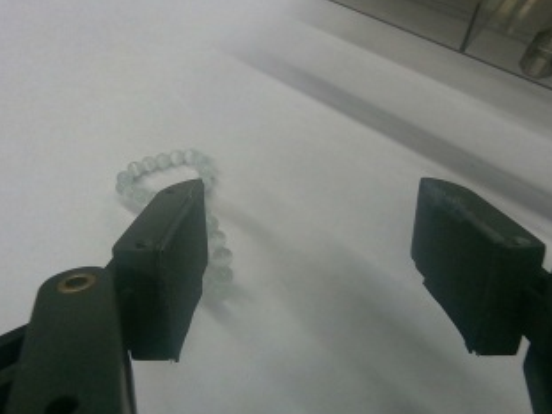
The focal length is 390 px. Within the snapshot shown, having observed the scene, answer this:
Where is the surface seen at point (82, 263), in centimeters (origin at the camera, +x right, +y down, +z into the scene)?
(-7.1, 2.1, 14.2)

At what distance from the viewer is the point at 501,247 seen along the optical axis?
71 mm

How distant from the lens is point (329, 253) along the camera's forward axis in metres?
0.135

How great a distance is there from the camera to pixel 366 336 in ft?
0.395

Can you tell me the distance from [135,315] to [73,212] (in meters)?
0.099

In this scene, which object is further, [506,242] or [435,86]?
[435,86]

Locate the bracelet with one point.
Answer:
(174, 173)

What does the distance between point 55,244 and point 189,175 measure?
0.056 m

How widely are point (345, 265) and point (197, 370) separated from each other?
0.058 m

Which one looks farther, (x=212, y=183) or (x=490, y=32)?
(x=212, y=183)

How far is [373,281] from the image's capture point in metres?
0.129

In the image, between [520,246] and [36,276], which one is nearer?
[520,246]

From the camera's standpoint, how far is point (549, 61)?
10.2cm

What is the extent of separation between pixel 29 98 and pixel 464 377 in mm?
218

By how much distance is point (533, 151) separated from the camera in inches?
5.78

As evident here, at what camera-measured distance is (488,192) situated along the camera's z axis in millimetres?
140

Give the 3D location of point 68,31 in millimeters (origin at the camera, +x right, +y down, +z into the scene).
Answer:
(-114, -96, 213)

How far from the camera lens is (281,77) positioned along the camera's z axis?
179 mm
